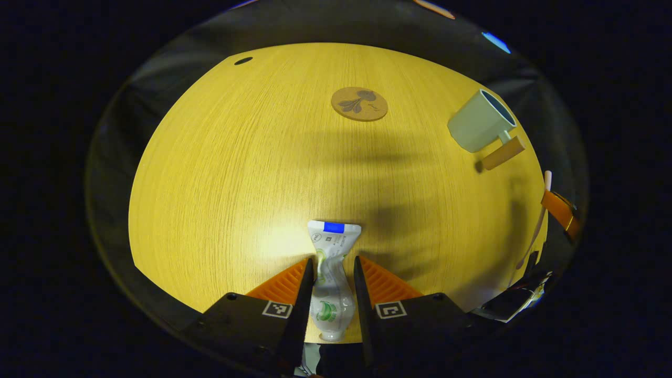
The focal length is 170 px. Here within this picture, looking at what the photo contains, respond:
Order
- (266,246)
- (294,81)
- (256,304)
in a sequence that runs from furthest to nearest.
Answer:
(294,81) > (266,246) > (256,304)

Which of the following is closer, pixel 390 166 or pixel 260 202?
pixel 260 202

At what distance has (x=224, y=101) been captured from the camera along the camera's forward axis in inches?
7.54

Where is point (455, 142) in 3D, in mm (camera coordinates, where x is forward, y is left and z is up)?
(202, -186, 91)

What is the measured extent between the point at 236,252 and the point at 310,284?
8.8 cm

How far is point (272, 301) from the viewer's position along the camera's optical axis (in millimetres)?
67

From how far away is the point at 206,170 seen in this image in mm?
162

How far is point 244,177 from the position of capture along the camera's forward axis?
16.5cm

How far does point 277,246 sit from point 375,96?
0.848 feet

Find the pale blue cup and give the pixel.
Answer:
(480, 126)

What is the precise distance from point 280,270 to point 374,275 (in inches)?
3.62

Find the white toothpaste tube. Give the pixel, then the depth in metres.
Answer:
(334, 237), 0.141 metres

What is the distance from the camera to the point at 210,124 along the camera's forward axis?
0.179 metres

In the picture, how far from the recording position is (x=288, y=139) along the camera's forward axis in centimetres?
18.0

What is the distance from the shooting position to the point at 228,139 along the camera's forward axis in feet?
0.574

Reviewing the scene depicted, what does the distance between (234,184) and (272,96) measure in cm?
15.9

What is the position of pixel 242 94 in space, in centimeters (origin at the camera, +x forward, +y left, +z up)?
(19.7, 15.4, 18.5)

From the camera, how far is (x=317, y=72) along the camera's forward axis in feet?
0.727

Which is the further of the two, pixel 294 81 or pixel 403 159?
pixel 294 81

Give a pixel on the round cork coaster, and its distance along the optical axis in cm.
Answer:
(359,103), 20.0 cm
